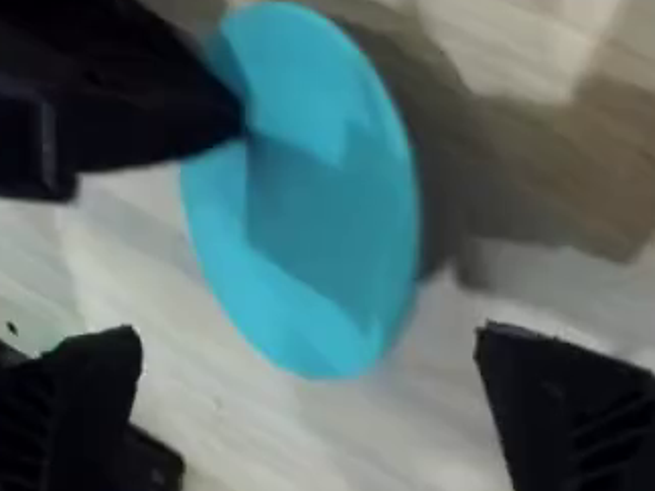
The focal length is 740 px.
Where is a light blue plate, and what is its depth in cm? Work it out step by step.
Position in the image: (301, 193)
Edges: (302, 9), (302, 374)
Span in the image = 374 − 9 = 365 px
True span ≈ 11.4 cm
Distance from the camera = focal length × true span ÷ span in the image = 740 × 11.4 ÷ 365 = 23.1 cm
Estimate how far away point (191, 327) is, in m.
0.337
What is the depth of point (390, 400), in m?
0.302
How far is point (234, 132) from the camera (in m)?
0.234
